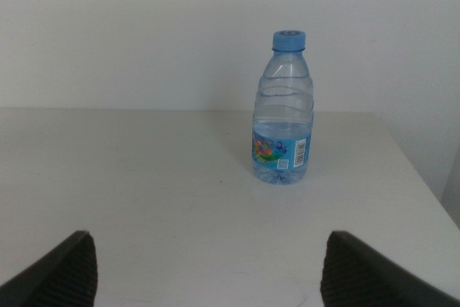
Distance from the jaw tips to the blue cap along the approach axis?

Roughly 11.4 inches.

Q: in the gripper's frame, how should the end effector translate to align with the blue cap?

Slide 3.4 inches right and 1.7 inches up.

